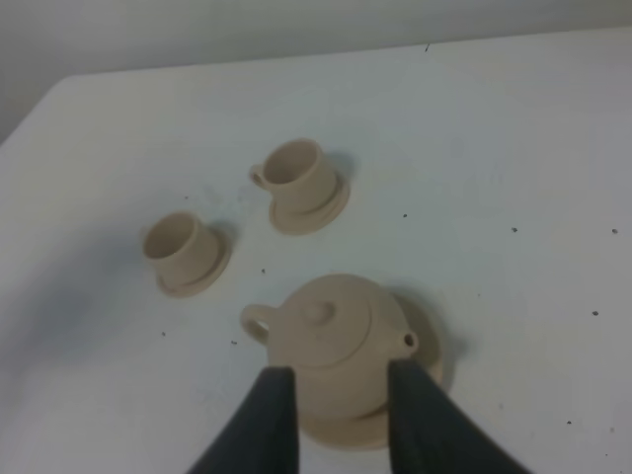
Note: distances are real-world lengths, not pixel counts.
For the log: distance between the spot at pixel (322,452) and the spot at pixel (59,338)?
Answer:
Approximately 29.7 centimeters.
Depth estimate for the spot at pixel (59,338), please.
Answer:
The spot at pixel (59,338) sits about 54.6 centimeters away.
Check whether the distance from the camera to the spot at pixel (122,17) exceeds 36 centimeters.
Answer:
Yep.
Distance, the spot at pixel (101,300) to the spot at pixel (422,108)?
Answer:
~33.8 centimeters
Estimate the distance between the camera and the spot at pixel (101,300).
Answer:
That's 55.3 centimeters.
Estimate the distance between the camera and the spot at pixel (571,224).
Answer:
I'd say 40.0 centimeters.
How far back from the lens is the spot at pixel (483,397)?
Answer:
Somewhere near 35.4 centimeters.
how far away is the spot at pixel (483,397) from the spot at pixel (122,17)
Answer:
About 64.3 centimeters, straight-line.
